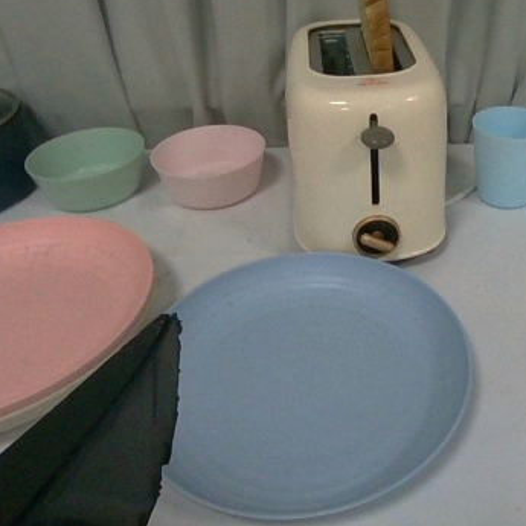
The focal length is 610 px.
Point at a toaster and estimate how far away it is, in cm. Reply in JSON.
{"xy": [369, 131], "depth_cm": 45.0}
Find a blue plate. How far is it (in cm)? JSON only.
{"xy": [325, 386], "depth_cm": 41.3}
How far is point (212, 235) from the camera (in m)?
0.582
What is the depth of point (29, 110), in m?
0.679
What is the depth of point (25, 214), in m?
0.625
